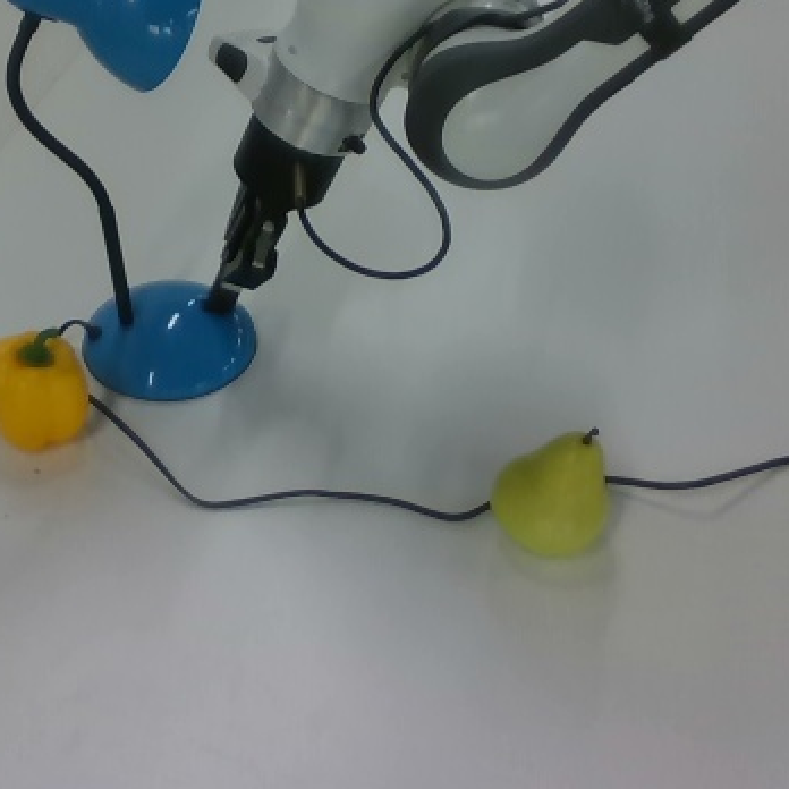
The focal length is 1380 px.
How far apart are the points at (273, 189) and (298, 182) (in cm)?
1.9
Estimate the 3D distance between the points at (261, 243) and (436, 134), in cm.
19.3
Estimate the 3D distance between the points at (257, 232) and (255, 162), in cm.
5.3
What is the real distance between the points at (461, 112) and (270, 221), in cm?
20.5
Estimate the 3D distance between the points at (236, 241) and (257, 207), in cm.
5.3
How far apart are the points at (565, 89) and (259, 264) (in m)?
0.267
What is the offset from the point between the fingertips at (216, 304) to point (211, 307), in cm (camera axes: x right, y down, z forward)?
-0.3, 0.1, -1.5
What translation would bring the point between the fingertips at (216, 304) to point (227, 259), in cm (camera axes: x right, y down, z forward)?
0.9, -3.7, -4.7
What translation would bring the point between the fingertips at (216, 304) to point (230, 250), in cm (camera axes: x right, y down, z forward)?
1.1, -4.3, -5.3
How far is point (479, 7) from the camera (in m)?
0.901
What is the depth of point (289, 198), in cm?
99.3
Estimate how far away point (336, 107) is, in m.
0.939
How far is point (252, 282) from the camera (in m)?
1.023
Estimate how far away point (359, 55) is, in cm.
91.7
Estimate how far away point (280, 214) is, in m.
1.000
